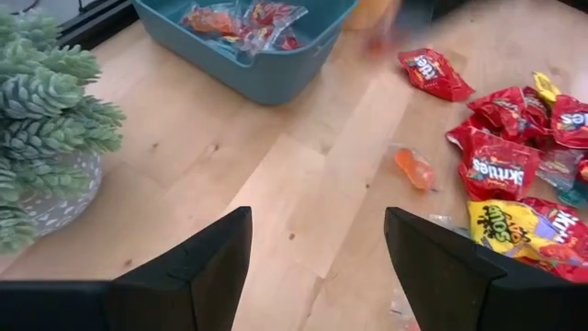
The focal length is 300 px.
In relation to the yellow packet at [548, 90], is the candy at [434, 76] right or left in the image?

Left.

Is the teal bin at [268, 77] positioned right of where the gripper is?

Nope.

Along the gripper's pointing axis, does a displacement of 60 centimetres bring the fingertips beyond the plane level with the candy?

Yep.

